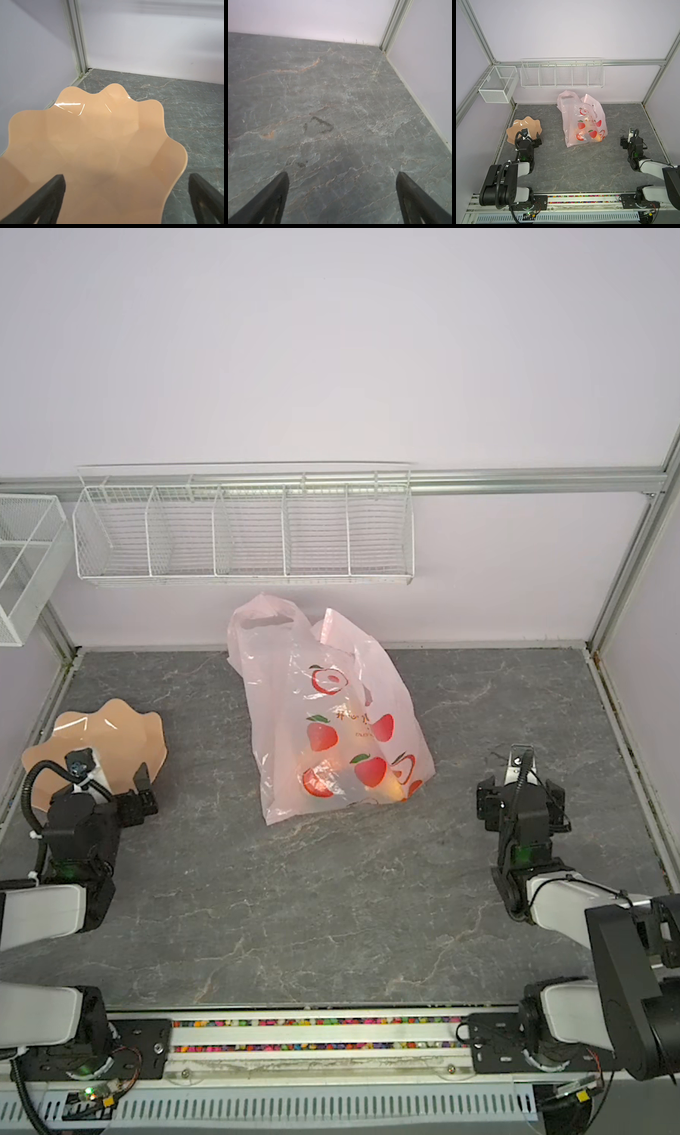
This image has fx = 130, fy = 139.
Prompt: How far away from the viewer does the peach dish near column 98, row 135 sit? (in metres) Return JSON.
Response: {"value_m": 0.250}

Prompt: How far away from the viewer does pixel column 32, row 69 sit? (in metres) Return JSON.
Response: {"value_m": 0.329}

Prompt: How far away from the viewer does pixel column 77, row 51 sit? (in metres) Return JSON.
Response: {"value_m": 0.463}

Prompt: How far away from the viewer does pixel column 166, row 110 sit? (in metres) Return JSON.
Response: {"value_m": 0.302}

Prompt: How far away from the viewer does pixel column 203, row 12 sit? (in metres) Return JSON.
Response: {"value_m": 0.315}

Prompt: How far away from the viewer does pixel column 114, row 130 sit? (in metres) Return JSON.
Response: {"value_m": 0.248}

